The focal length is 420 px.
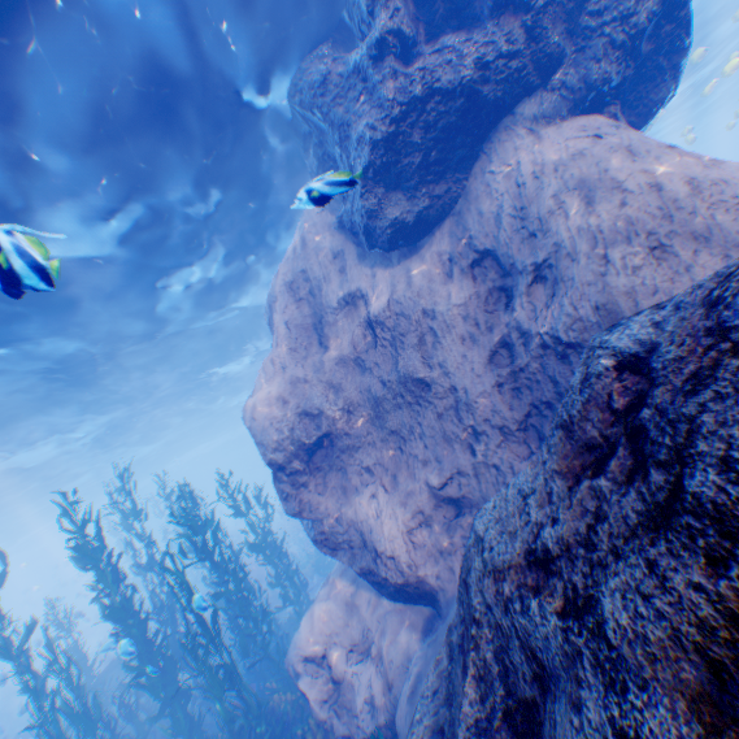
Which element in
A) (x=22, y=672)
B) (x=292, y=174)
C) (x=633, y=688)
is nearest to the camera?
(x=633, y=688)

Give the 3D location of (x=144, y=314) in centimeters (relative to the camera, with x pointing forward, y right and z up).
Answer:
(1502, -801, 198)

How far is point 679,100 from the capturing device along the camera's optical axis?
27955 millimetres

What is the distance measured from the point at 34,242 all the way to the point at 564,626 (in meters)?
4.35

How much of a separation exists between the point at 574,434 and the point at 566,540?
931 mm

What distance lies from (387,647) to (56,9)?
1050cm

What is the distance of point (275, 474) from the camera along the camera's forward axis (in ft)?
27.2

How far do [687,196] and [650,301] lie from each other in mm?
1501

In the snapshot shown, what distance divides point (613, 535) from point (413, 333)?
223 inches

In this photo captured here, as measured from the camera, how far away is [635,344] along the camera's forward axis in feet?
9.56

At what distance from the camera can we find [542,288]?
5.84 m

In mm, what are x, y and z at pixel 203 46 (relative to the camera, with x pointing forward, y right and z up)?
(7144, -2887, 5640)

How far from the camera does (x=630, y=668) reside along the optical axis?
1.61 m

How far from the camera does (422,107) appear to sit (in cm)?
660

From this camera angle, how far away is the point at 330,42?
27.4ft

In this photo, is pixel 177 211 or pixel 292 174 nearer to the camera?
pixel 177 211

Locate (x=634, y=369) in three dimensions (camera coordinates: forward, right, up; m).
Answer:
(2.78, 1.80, 0.00)

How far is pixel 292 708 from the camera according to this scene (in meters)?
9.33

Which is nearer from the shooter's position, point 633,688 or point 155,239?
point 633,688

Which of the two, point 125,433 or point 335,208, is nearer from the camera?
point 335,208

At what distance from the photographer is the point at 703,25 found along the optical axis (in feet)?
59.0

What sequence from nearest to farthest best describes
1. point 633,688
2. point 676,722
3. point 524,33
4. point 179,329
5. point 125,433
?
point 676,722 < point 633,688 < point 524,33 < point 179,329 < point 125,433

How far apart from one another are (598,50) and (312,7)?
16.7 ft
